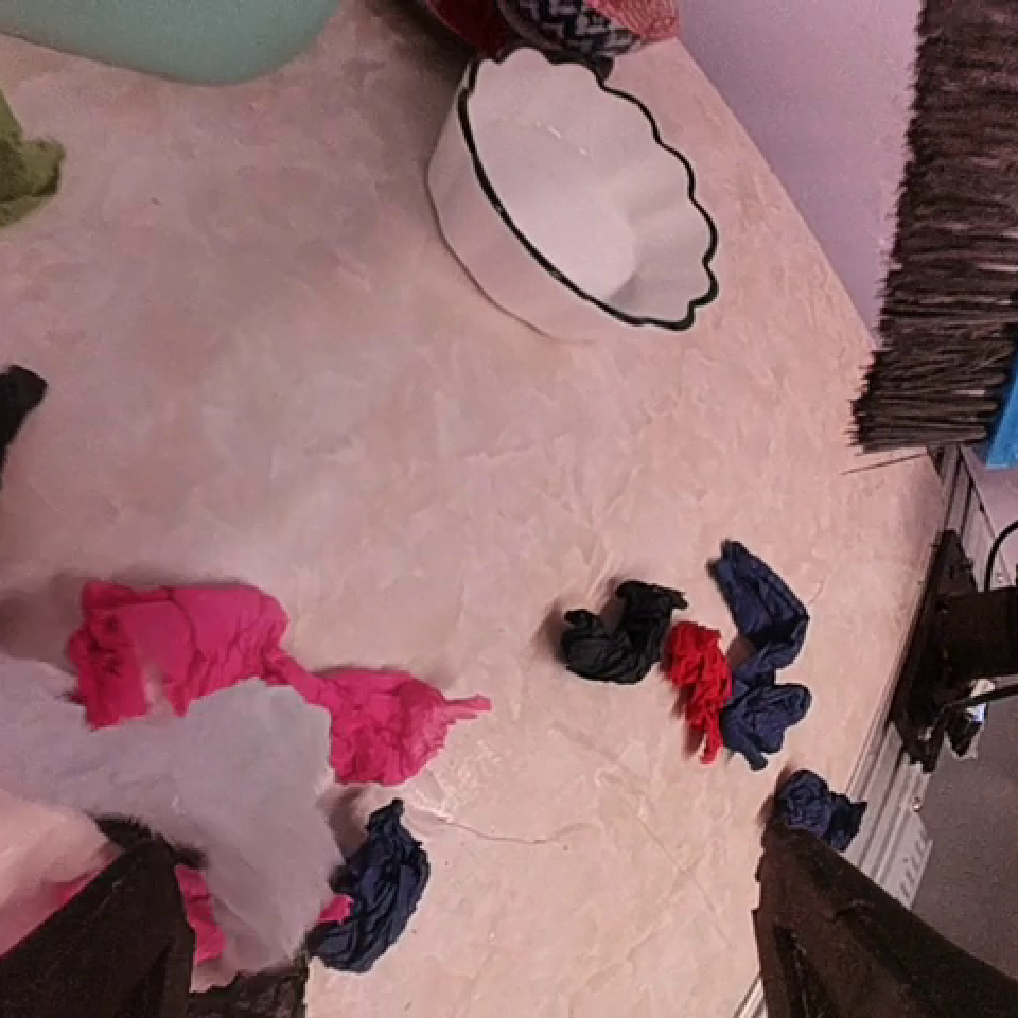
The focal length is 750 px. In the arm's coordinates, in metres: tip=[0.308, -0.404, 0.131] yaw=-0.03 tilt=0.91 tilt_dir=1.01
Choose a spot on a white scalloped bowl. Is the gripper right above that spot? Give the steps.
White scalloped bowl: pixel (567, 206)
Going straight down, the gripper lands at: (239, 805)
Gap right in the image ≈ 0.131 m
Gap up in the image ≈ 0.245 m
Image right, in the arm's axes = (cos(yaw), sin(yaw)) = (cos(-0.03), sin(-0.03)) = (1.000, -0.030)
Image up, in the arm's axes = (-sin(yaw), cos(yaw)) = (0.030, 1.000)
Move = gap right · image right + gap up · image up = 0.131 · (1.000, -0.030) + 0.245 · (0.030, 1.000) = (0.138, 0.241) m
Goal = tip + move = (0.308, -0.404) + (0.138, 0.241) = (0.446, -0.163) m
Distance to move = √(0.138² + 0.241²) = 0.278 m
Lined up (within 0.02 m)? 0.278 ≥ 0.02, so no
